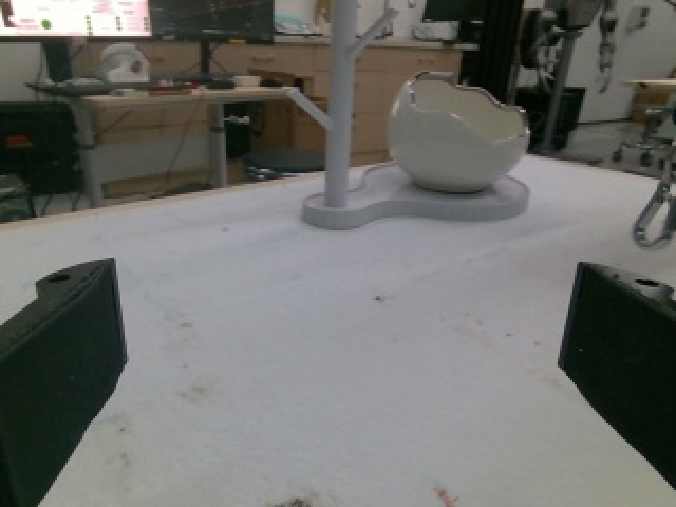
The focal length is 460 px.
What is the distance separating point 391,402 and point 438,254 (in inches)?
6.76

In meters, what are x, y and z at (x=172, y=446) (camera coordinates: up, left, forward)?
(-0.074, 0.064, 0.171)

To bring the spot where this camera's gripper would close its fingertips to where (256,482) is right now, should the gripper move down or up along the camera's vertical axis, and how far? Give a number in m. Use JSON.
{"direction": "down", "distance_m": 0.074}

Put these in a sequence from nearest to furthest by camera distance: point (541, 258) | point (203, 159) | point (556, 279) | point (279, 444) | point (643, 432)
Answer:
point (643, 432) → point (279, 444) → point (556, 279) → point (541, 258) → point (203, 159)

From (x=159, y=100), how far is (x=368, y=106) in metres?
1.86

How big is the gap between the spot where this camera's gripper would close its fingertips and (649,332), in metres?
0.06

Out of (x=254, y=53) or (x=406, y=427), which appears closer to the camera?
(x=406, y=427)

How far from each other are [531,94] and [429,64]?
99.5cm

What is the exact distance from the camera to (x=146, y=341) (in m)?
0.23

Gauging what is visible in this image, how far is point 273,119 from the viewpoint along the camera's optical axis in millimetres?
2354

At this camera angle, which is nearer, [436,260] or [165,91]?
[436,260]

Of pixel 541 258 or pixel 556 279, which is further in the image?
pixel 541 258

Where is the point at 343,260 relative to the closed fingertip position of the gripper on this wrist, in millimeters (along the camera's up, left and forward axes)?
(2, -4, 220)

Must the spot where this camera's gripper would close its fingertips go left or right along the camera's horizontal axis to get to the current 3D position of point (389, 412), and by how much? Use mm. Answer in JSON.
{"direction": "right", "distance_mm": 23}

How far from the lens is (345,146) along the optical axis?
386mm

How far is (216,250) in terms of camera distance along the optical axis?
339 mm

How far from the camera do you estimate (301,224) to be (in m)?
0.39

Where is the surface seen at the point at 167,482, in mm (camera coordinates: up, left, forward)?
(-81, 60, 156)

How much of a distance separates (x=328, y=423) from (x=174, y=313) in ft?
0.38

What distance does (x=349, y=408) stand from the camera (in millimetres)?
198

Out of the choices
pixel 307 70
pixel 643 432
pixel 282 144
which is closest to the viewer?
pixel 643 432

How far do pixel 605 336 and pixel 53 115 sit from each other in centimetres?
247.7

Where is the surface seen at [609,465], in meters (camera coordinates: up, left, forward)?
(-0.080, -0.102, 0.182)

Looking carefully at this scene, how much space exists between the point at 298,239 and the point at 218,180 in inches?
72.52

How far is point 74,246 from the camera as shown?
32.9 cm

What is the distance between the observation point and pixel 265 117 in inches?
94.14

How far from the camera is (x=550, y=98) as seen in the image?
3603mm
